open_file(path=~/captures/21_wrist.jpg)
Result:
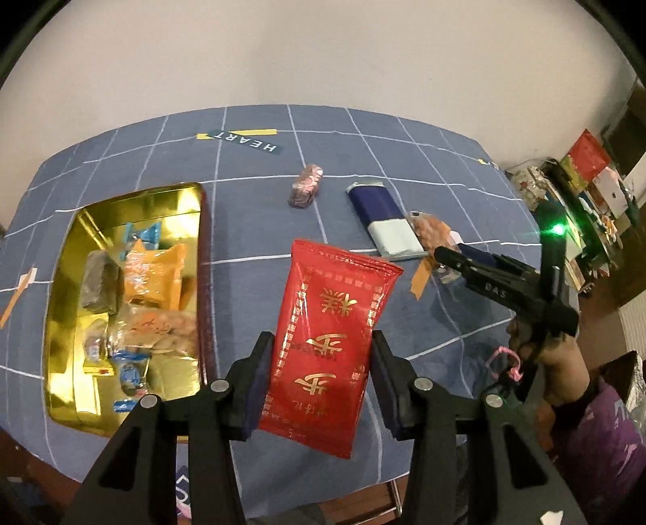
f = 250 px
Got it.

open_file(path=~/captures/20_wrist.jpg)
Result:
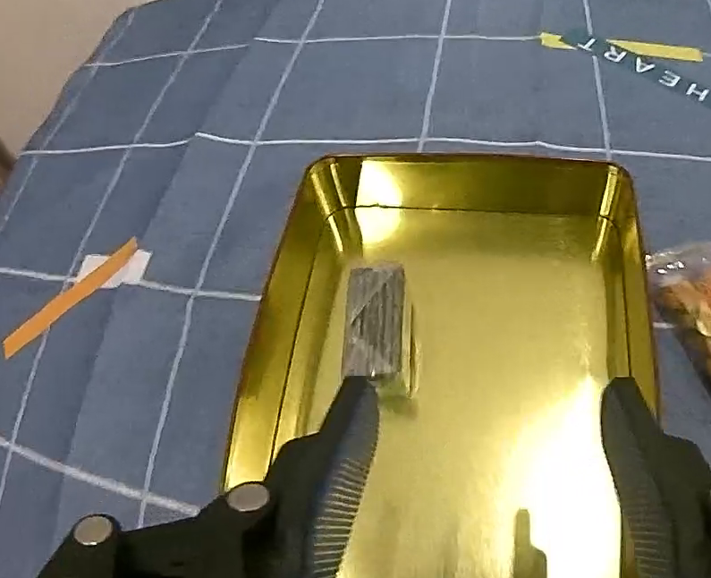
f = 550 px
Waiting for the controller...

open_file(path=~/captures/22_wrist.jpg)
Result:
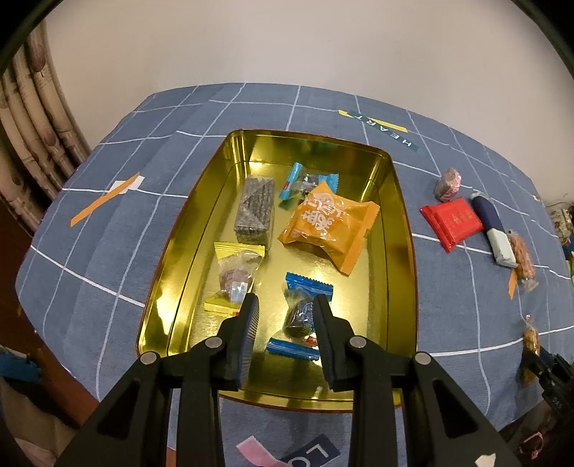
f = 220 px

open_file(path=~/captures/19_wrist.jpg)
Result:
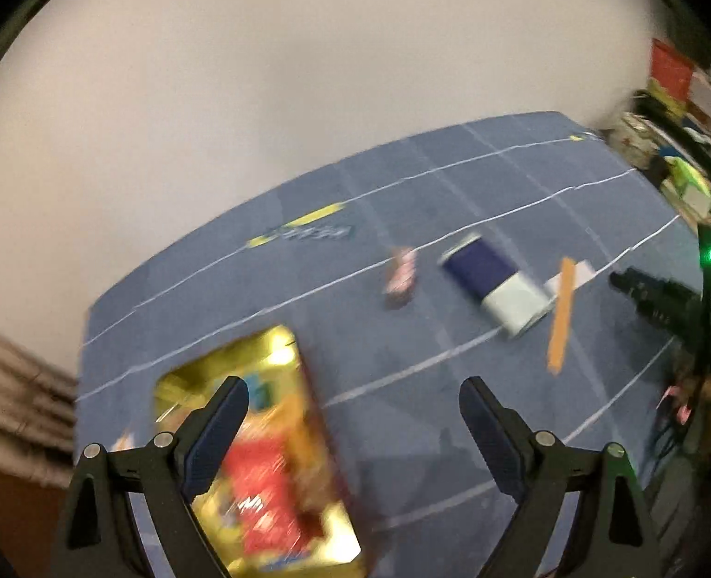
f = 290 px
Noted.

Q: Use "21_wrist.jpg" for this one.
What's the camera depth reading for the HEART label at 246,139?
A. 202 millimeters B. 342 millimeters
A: B
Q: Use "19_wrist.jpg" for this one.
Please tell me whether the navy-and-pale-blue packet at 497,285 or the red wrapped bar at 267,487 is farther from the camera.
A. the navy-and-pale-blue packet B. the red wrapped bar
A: A
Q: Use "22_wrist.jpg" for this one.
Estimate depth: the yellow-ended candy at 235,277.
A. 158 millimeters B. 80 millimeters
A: A
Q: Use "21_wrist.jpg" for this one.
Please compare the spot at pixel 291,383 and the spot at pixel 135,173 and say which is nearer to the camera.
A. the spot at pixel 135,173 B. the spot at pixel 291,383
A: B
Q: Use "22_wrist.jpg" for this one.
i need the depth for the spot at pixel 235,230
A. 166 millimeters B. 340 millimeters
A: A
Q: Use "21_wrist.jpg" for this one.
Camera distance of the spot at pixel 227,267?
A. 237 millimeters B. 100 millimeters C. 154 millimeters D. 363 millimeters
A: A
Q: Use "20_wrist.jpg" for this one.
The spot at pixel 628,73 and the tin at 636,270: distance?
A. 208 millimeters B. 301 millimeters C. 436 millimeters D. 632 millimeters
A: A
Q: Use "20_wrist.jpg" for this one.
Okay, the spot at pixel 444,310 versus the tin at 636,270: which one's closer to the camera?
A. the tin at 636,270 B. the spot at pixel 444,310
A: A
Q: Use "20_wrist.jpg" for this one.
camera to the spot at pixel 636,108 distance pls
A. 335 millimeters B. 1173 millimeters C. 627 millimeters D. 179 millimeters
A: A
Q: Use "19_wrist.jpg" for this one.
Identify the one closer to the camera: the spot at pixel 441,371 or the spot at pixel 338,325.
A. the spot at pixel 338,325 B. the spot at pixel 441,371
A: B
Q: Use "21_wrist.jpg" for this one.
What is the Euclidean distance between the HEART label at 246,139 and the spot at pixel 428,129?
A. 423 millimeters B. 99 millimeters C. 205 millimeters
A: A
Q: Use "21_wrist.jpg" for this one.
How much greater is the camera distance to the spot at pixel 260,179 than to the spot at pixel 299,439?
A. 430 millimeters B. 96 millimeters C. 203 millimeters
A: C
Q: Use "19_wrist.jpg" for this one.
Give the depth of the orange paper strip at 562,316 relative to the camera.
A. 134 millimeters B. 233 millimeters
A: B
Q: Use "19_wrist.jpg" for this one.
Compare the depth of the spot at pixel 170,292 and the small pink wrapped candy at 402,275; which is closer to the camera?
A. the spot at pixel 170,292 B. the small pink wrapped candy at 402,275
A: B
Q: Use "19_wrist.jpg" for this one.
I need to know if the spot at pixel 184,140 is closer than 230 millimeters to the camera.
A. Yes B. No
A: B
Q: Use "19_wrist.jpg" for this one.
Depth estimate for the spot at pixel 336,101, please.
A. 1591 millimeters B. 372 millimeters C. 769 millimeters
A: B
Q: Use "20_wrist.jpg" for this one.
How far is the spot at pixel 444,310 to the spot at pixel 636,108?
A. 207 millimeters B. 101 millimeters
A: A
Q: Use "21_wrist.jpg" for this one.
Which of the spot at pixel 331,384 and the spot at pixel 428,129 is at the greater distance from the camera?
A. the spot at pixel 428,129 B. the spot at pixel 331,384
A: A
